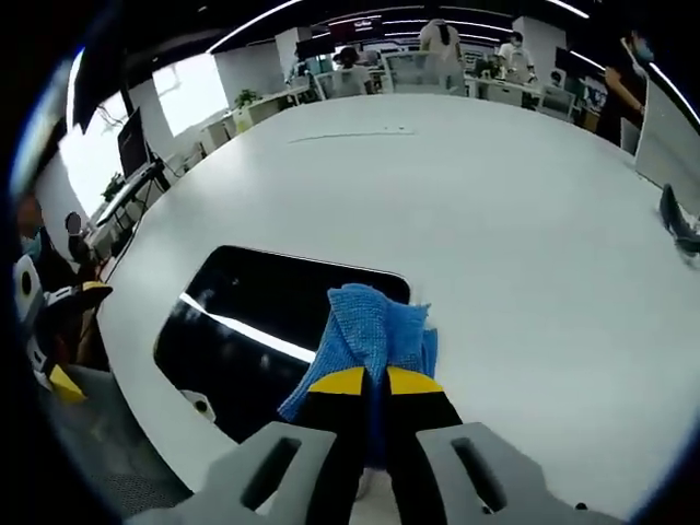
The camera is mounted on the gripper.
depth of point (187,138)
295 cm
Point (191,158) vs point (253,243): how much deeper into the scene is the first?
295 cm
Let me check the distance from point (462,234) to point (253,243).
22 cm
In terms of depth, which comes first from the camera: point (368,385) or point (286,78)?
point (368,385)
